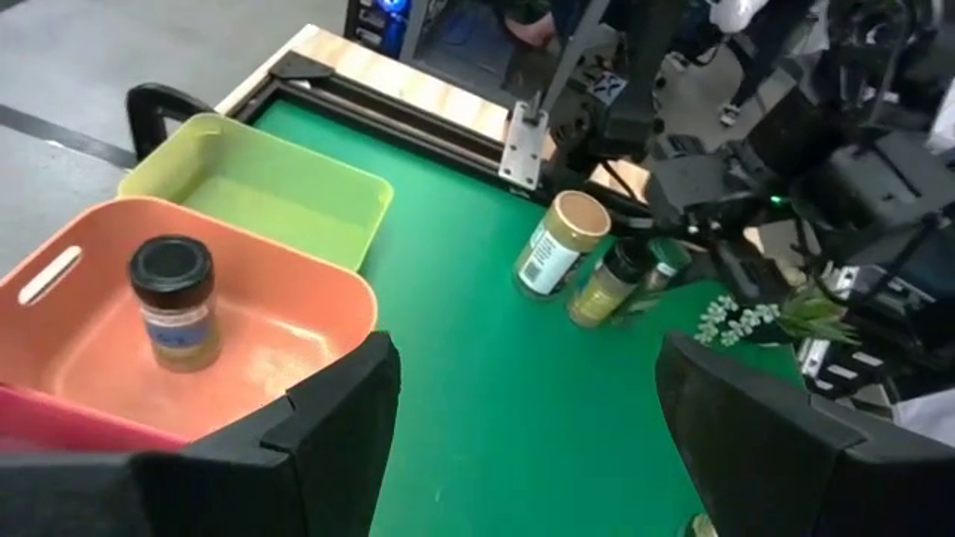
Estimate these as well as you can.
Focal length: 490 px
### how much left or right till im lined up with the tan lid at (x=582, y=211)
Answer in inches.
Right: 3.3 in

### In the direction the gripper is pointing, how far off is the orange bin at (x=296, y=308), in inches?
10.4 in

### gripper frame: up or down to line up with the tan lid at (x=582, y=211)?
Down

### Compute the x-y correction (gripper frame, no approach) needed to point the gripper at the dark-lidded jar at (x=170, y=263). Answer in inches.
Left: 7.8 in, then down: 1.4 in

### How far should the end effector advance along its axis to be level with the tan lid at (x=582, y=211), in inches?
13.8 in

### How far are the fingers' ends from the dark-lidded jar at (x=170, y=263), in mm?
265 mm

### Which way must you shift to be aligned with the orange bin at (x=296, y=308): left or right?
Left

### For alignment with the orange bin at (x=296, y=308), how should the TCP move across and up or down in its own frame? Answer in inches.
Left: 6.4 in, then down: 4.2 in

